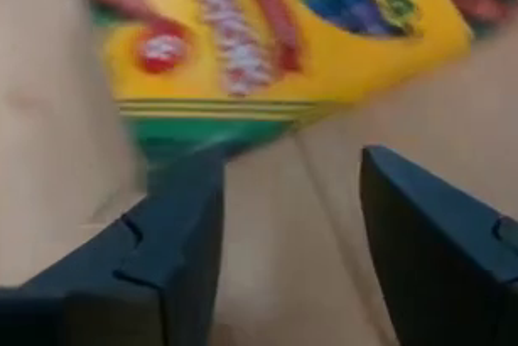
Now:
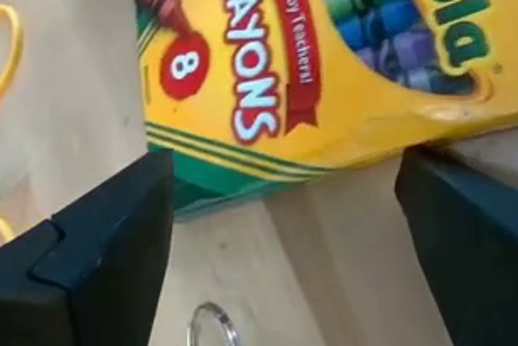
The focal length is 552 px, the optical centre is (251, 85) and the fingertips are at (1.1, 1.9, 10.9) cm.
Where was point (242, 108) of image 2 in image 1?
[229, 70]
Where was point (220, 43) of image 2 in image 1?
[196, 24]
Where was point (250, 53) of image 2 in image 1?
[229, 28]
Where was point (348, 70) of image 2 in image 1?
[321, 29]
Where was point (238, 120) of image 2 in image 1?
[227, 79]
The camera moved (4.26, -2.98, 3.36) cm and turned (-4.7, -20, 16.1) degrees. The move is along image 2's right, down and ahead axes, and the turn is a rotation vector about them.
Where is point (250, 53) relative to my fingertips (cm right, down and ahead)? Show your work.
Same point in image 1: (229, 28)
Lens distortion: small
Corrected for the turn = (229, 28) rotated by (4.7, 20, -16.1) degrees = (403, -41)
Disparity in x = 403 − 250 = 153 px
Pixels from centre = 403 − 251 = 152 px
Depth = (focal length × move right − pixels from centre × move ahead) / disparity = (552 × 4.26 − 152 × 3.36) / 153 = (2351.52 − 510.72) / 153 = 1840.8 / 153 = 12.0 cm
Right of the camera = (x − centre x) × depth / focal length = (250 − 251) × 12.0 / 552 = 0.0 cm
Down from the camera = (y − centre y) × depth / focal length = (53 − 85) × 12.0 / 552 = -0.7 cm
Offset = (right, down, depth) − fingertips = (0.0, -0.7, 12.0) − (1.1, 1.9, 10.9) = (-1.1, -2.6, 1.1) cm
Between the fingers? no
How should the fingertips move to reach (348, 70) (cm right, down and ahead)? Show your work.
Same point in image 1: (321, 29)
Lens distortion: small
Corrected for the turn = (321, 29) rotated by (4.7, 20, -16.1) degrees = (506, -75)
Disparity in x = 506 − 348 = 158 px
Pixels from centre = 506 − 251 = 255 px
Depth = (focal length × move right − pixels from centre × move ahead) / disparity = (552 × 4.26 − 255 × 3.36) / 158 = (2351.52 − 856.8) / 158 = 1494.72 / 158 = 9.5 cm
Right of the camera = (x − centre x) × depth / focal length = (348 − 251) × 9.5 / 552 = 1.7 cm
Down from the camera = (y − centre y) × depth / focal length = (70 − 85) × 9.5 / 552 = -0.3 cm
Offset = (right, down, depth) − fingertips = (1.7, -0.3, 9.5) − (1.1, 1.9, 10.9) = (0.6, -2.2, -1.4) cm
Between the fingers? no
